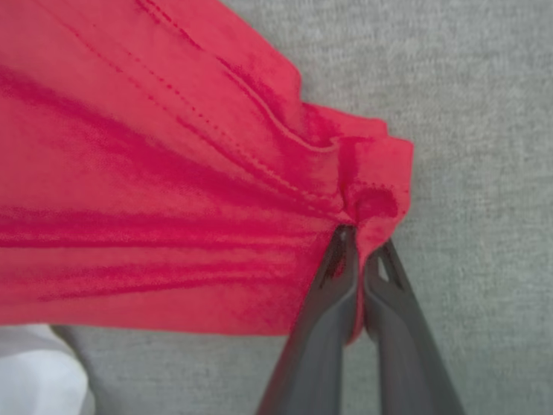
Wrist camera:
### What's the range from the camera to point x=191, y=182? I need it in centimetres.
10.5 centimetres

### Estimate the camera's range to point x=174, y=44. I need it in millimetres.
99 millimetres

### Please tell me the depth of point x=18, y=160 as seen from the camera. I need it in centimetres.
12.0 centimetres

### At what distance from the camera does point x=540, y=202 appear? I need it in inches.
3.2 inches

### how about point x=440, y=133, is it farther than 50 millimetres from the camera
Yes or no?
yes

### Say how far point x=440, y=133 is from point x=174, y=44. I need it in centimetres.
7.2 centimetres

